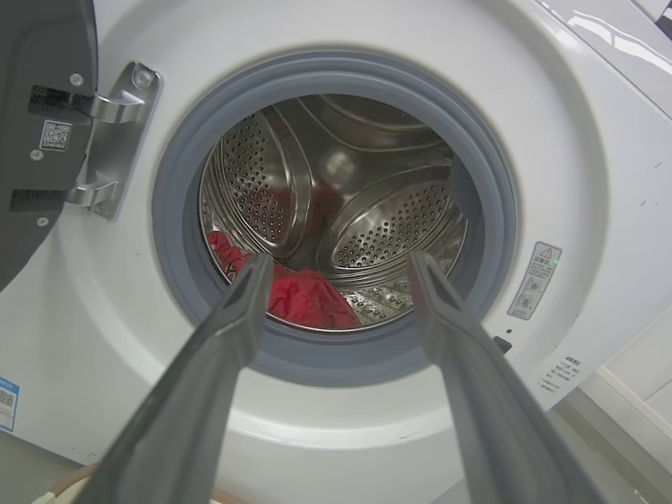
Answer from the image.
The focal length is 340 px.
(1) How far away from the viewer does pixel <8, 129> sit? (in inches) Roughly is fine. Spell it out.
Solution: Eight inches
(2) clothes visible? (yes/no)
Solution: Yes
